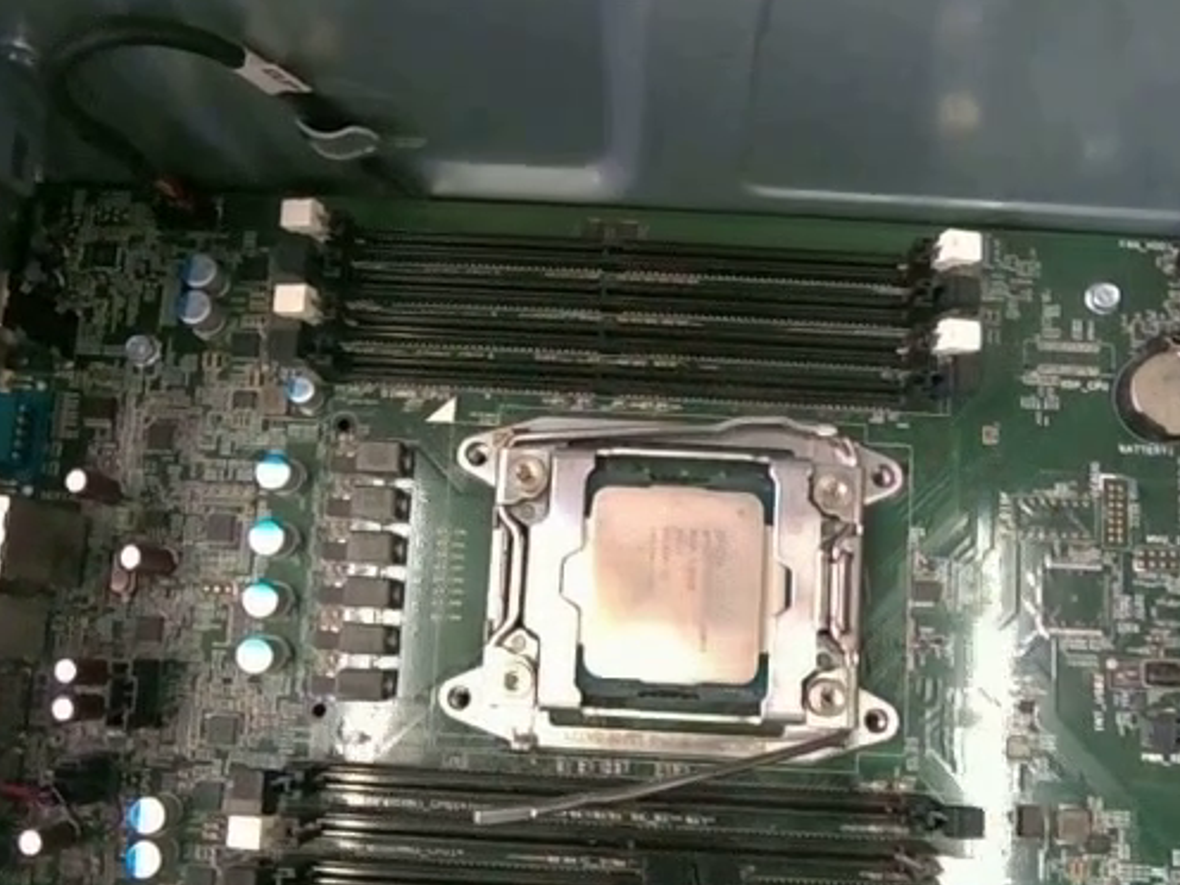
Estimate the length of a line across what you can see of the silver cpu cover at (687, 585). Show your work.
Physical span: about 8.2 cm
Edges: (492, 580), (858, 591)
Span in the image = sqrt((858 - 492)^2 + (591 - 580)^2) = 366 px
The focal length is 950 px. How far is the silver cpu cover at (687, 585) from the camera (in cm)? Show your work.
Distance = focal length * physical span / span in the image = 950 * 8.2 / 366 = 21.3 cm
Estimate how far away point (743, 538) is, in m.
0.21
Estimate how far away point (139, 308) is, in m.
0.23
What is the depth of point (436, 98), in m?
0.20
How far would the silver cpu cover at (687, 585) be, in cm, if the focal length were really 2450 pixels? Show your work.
Distance = focal length * physical span / span in the image = 2450 * 8.2 / 366 = 54.9 cm
